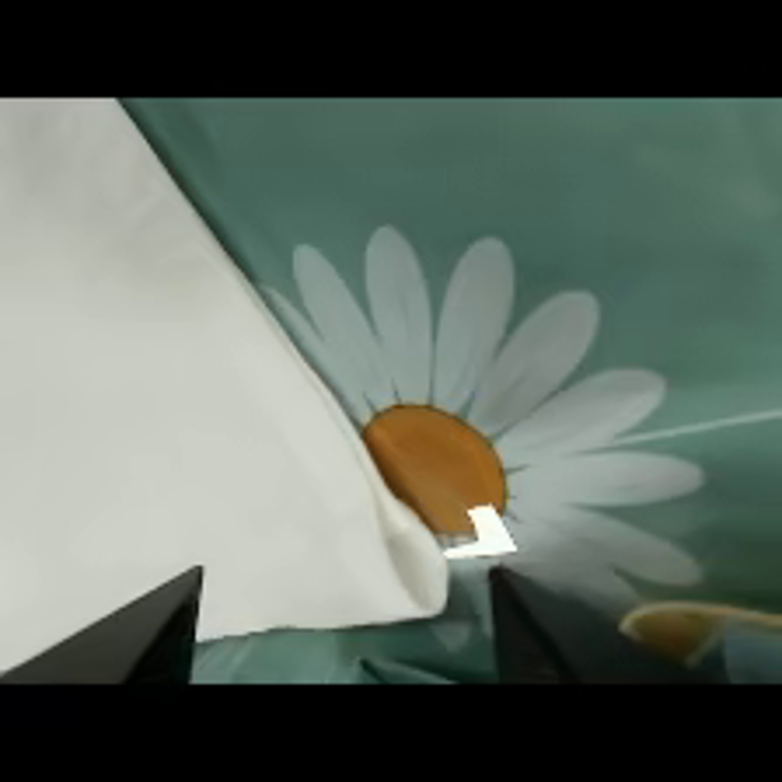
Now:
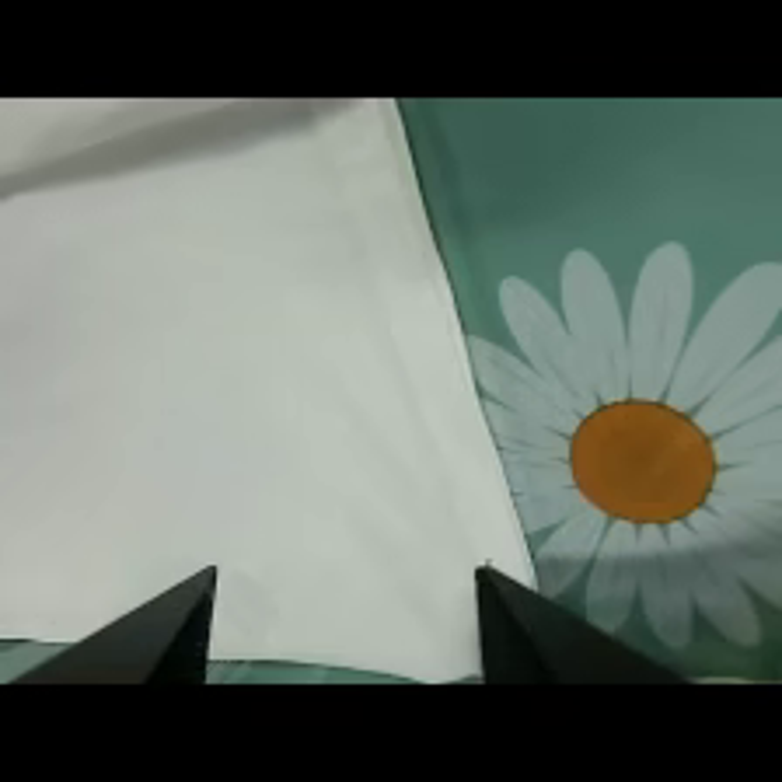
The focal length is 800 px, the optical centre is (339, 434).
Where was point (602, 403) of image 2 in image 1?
[375, 409]
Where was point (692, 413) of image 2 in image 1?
[464, 414]
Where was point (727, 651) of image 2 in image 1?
hidden
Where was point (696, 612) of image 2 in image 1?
hidden
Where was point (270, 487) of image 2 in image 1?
[113, 515]
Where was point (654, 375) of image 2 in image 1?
[414, 375]
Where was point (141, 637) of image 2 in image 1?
on the gripper
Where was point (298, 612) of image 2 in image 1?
hidden
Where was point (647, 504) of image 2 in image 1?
[451, 514]
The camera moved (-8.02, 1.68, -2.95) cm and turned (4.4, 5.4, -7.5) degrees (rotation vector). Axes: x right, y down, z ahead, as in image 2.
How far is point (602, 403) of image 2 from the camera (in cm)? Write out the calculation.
Same point in image 1: (375, 409)
Lens distortion: small
With the camera's turn undone = (375, 409) rotated by (-4.4, -5.4, 7.5) degrees = (299, 470)
Disparity in x = 299 - 602 = -303 px
Pixels from centre = 299 - 339 = -40 px
Depth = (focal length × move right - pixels from centre × move ahead) / disparity = (800 × (-8.02) - (-40) × (-2.95)) / (-303) = (-6416 - 118) / (-303) = -6534 / (-303) = 21.6 cm
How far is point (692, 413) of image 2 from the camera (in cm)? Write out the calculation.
Same point in image 1: (464, 414)
Lens distortion: small
With the camera's turn undone = (464, 414) rotated by (-4.4, -5.4, 7.5) degrees = (386, 487)
Disparity in x = 386 - 692 = -306 px
Pixels from centre = 386 - 339 = 47 px
Depth = (focal length × move right - pixels from centre × move ahead) / disparity = (800 × (-8.02) - 47 × (-2.95)) / (-306) = (-6416 - (-138.65)) / (-306) = -6277.35 / (-306) = 20.5 cm
